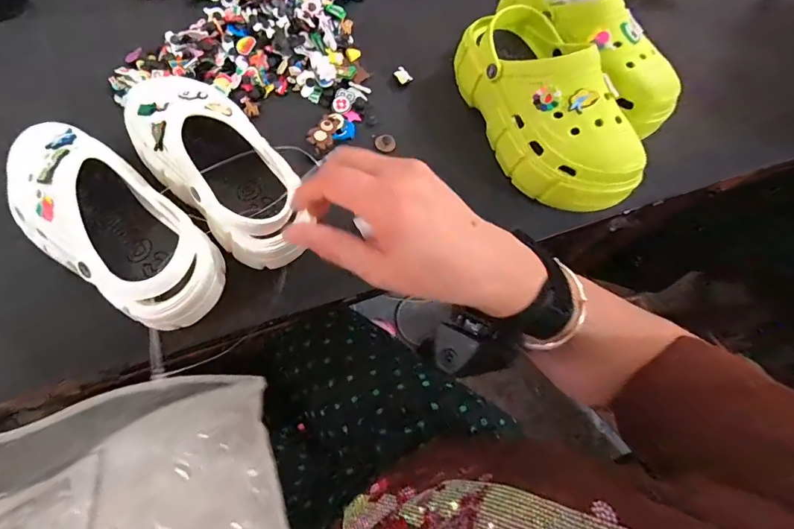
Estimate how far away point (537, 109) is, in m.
0.422
